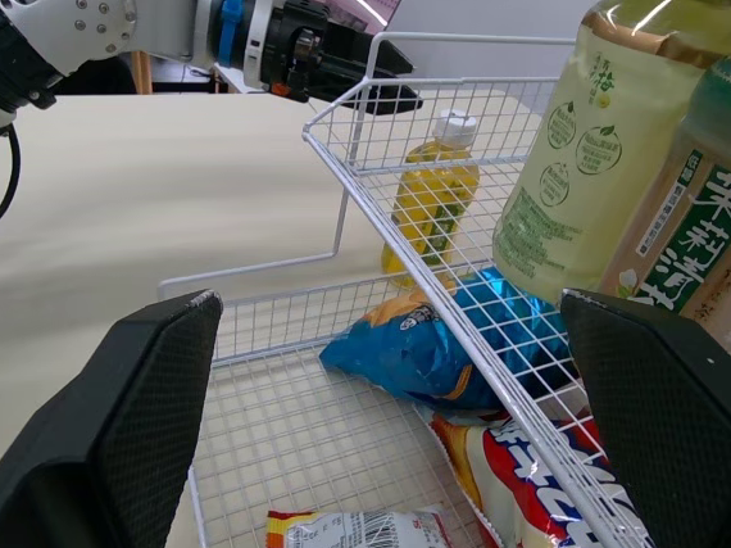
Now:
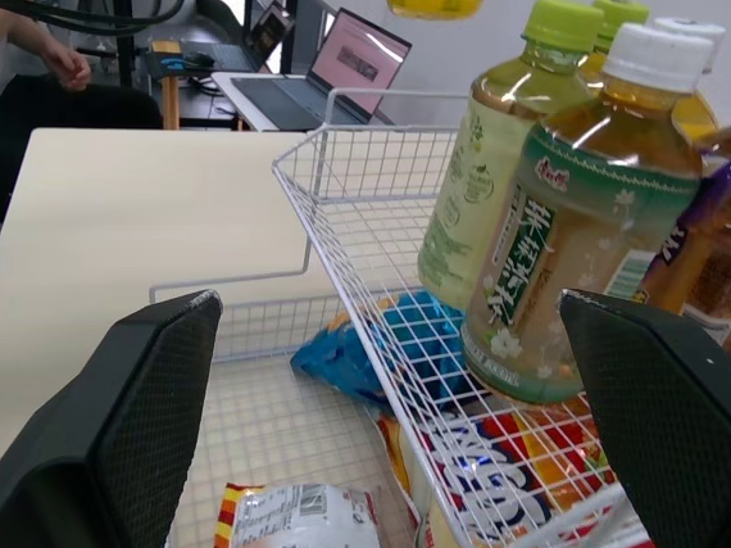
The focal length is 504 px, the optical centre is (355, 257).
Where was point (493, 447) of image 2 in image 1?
[593, 463]
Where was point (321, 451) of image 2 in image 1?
[368, 462]
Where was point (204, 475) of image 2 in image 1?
[238, 501]
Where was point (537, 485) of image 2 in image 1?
hidden
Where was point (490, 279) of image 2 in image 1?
[632, 274]
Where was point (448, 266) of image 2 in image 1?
[546, 253]
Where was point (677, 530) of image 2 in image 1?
on the gripper
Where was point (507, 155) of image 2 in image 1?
[647, 111]
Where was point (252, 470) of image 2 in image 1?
[292, 491]
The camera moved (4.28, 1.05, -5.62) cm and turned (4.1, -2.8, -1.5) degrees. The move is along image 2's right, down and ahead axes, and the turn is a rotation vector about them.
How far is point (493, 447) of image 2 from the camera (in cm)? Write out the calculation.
Match in image 1: (593, 463)
Lens distortion: small
With the camera's turn undone = (593, 463) rotated by (-4.1, 2.8, 1.5) degrees = (626, 519)
Disparity in x = 626 - 493 = 133 px
Pixels from centre = 626 - 355 = 271 px
Depth = (focal length × move right - pixels from centre × move ahead) / disparity = (504 × 4.28 - 271 × (-5.62)) / 133 = (2157.12 - (-1523.02)) / 133 = 3680.14 / 133 = 27.7 cm
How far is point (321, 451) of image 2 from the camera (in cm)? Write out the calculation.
Match in image 1: (368, 462)
Lens distortion: small
With the camera's turn undone = (368, 462) rotated by (-4.1, 2.8, 1.5) degrees = (387, 507)
Disparity in x = 387 - 321 = 66 px
Pixels from centre = 387 - 355 = 32 px
Depth = (focal length × move right - pixels from centre × move ahead) / disparity = (504 × 4.28 - 32 × (-5.62)) / 66 = (2157.12 - (-179.84)) / 66 = 2336.96 / 66 = 35.4 cm
